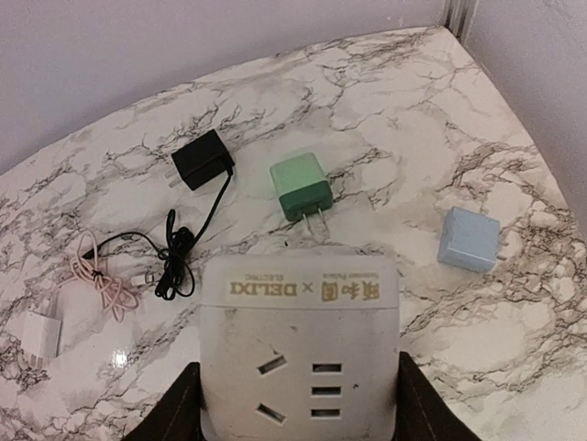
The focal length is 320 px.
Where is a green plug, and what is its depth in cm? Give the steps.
Position in the image: (303, 187)
Edges: (291, 158), (312, 213)
Apparent size = √((312 − 291)² + (213 − 158)²) = 59 px
Real size ≈ 4.8 cm
Depth = focal length × real size / apparent size = 320 × 4.8 / 59 = 26.0 cm
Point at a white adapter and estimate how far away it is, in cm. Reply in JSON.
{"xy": [300, 331], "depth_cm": 7.6}
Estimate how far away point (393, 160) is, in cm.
27.4
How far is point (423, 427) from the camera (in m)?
0.056
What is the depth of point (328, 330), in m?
0.076
